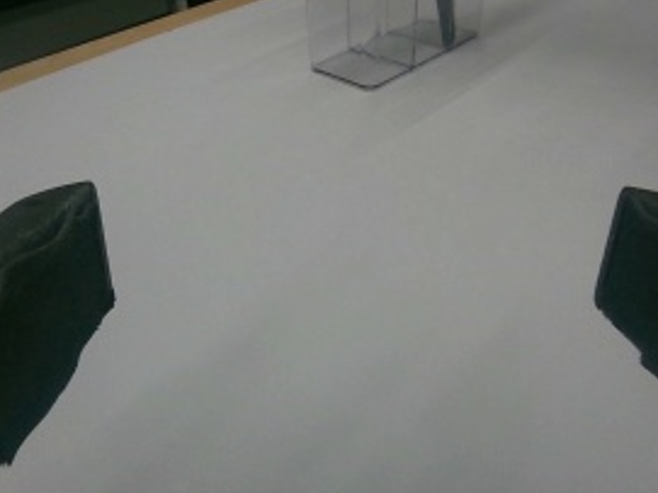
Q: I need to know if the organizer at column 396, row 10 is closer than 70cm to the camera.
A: yes
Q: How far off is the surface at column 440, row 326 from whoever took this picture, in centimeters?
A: approximately 19.5cm
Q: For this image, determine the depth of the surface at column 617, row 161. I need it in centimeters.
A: approximately 26.9cm
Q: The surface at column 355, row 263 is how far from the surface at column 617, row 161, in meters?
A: approximately 0.152m
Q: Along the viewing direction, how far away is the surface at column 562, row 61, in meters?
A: approximately 0.362m
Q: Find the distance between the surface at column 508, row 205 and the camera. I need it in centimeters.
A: approximately 24.6cm
